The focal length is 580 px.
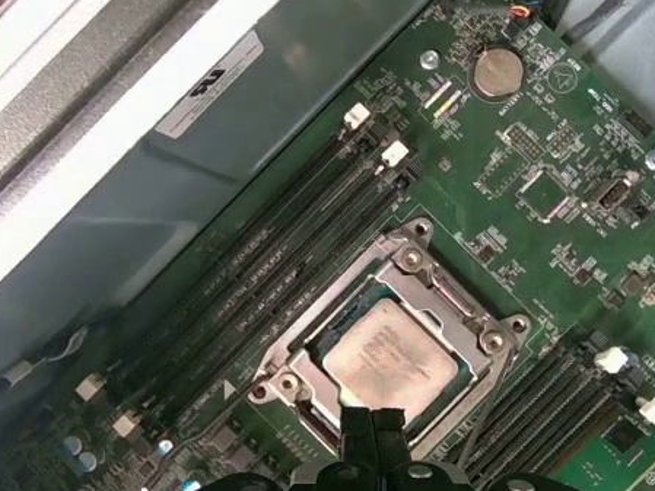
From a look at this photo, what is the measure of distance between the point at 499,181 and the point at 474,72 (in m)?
0.045

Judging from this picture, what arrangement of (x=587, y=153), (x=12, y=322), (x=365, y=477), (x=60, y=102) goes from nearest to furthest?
(x=60, y=102), (x=365, y=477), (x=12, y=322), (x=587, y=153)

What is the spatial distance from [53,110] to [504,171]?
18.6cm

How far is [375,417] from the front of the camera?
0.141m

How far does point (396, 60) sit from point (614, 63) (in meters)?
0.098

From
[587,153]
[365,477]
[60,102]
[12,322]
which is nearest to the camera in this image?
[60,102]

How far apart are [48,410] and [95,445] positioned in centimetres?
2.4

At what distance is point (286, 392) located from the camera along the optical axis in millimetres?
234

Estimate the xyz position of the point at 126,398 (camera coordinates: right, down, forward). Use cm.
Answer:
(-7.9, 6.0, 23.3)

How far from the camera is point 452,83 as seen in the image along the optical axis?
0.234 metres

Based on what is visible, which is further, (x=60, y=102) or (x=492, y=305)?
(x=492, y=305)

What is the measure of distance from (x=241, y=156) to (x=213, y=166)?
0.020 metres

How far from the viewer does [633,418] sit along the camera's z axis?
221 mm

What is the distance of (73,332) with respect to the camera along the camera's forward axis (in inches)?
8.55

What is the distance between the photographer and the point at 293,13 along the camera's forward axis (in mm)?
130

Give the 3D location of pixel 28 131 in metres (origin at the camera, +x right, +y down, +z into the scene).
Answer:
(-0.046, -0.018, 0.088)

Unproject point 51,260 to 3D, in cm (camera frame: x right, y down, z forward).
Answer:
(-6.7, 0.3, 14.1)

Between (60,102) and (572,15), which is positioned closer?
(60,102)

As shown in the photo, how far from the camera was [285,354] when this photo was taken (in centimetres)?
23.9

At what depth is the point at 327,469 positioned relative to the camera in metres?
0.117

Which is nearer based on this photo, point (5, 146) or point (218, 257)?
point (5, 146)

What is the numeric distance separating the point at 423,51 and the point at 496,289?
10.2 cm

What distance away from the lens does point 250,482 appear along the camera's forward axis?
0.115 meters
